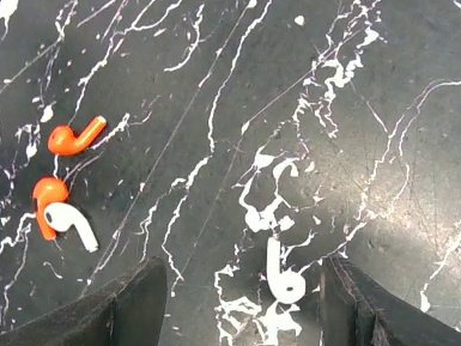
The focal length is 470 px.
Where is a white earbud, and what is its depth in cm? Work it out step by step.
Pixel: (60, 214)
Edges: (46, 206), (96, 238)
Apparent span = √((96 - 46)² + (238 - 206)²) = 59 px
Physical span ≈ 2.9 cm
Depth = focal length · physical span / apparent span = 470 · 2.9 / 59 = 23.1 cm
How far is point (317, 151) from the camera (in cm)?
23.7
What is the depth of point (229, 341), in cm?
24.1
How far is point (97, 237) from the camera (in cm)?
25.3
